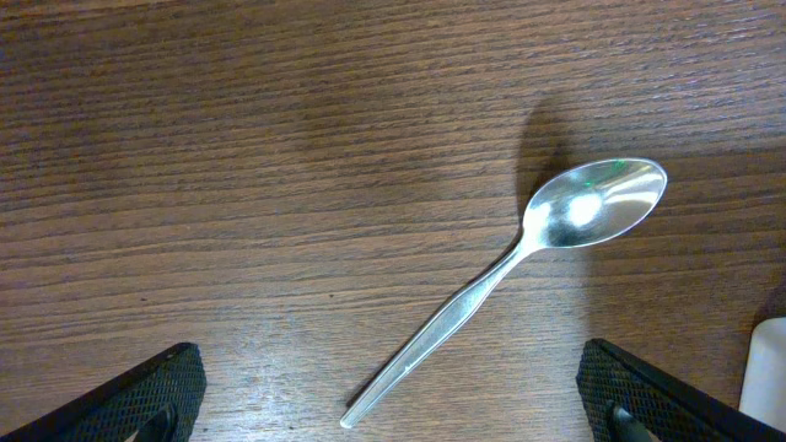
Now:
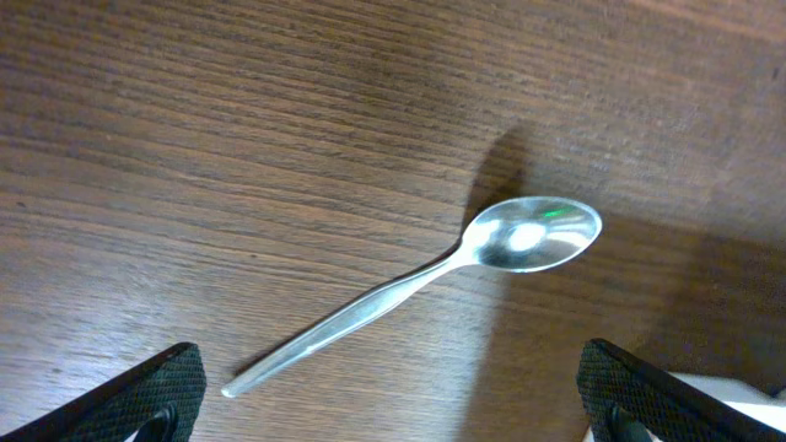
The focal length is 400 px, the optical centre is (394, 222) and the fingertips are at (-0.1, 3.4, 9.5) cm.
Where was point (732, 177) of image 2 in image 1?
out of view
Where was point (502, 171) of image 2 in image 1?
[543, 148]
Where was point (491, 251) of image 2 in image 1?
[556, 232]
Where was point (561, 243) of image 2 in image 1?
[627, 205]
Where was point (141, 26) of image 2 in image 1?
[186, 129]
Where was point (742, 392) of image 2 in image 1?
out of view
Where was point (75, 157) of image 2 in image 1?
[169, 251]
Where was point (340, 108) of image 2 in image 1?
[365, 140]
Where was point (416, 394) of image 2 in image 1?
[527, 392]
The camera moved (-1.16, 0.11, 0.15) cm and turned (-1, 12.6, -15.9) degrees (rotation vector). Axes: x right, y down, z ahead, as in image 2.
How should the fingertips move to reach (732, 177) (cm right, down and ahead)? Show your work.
In image 1: out of view, so can't triangulate
Estimated depth ≈ 13.5 cm
Right of the camera ≈ 11.6 cm
Down from the camera ≈ -1.5 cm
Offset = (right, down, depth) − fingertips = (11.6, -1.5, 13.5) − (-0.1, 3.4, 9.5) = (11.7, -4.9, 4.0) cm
Between the fingers? no
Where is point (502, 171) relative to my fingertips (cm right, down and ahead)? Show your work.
In image 1: (543, 148)
Lens distortion: small
Without the rotation = (543, 148) rotated by (1, -12.6, 15.9) degrees = (465, 175)
Disparity in x = 465 − 502 = -37 px
Pixels from centre = 465 − 394 = 71 px
Depth = (focal length × move right − pixels from centre × move ahead) / disparity = (400 × (-1.16) − 71 × 0.15) / (-37) = (-464 − 10.65) / (-37) = -474.65 / (-37) = 12.8 cm
Right of the camera = (x − centre x) × depth / focal length = (502 − 394) × 12.8 / 400 = 3.5 cm
Down from the camera = (y − centre y) × depth / focal length = (171 − 222) × 12.8 / 400 = -1.6 cm
Offset = (right, down, depth) − fingertips = (3.5, -1.6, 12.8) − (-0.1, 3.4, 9.5) = (3.6, -5.0, 3.3) cm
Between the fingers? no
